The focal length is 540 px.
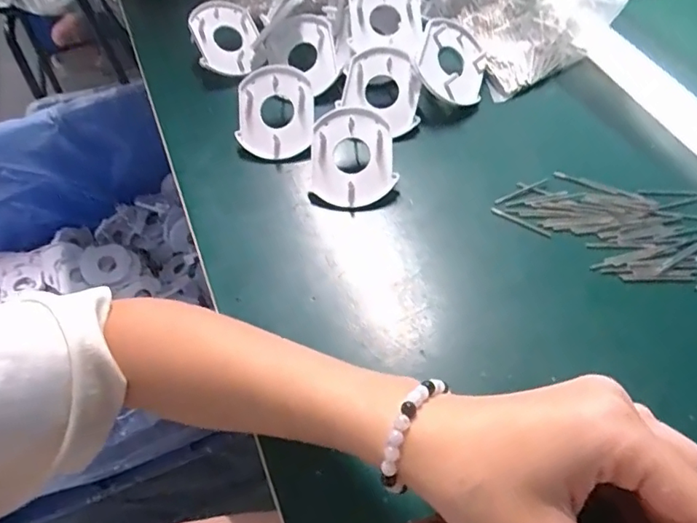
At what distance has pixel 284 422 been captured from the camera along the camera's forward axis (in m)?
0.246

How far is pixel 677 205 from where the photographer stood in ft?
1.205

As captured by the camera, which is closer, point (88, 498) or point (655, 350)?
point (655, 350)

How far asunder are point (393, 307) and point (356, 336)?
0.031 metres

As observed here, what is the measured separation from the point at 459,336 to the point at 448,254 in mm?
57

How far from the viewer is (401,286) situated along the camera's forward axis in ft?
1.130

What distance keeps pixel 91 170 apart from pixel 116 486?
0.429 meters

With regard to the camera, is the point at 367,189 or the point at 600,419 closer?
the point at 600,419

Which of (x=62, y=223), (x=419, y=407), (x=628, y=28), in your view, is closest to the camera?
(x=419, y=407)

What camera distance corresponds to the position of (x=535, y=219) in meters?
0.366

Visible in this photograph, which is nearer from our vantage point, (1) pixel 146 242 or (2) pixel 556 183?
(2) pixel 556 183

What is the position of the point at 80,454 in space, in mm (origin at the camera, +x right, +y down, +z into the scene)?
(-145, 104, 286)

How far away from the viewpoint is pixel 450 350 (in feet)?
1.047

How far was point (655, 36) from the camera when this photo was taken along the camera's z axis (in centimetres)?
44.0

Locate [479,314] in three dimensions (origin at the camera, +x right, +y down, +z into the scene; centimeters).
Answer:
(8.0, 3.2, 33.0)

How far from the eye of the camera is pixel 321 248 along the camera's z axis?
14.45 inches

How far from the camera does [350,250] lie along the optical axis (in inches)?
14.30

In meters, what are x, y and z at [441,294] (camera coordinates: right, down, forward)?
(0.058, 0.021, 0.339)

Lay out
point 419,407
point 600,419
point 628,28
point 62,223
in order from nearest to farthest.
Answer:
point 600,419 → point 419,407 → point 628,28 → point 62,223

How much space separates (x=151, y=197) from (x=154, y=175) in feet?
0.118

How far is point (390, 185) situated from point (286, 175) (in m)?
0.080

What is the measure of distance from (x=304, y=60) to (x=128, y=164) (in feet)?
1.383

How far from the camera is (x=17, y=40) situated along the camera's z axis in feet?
4.086
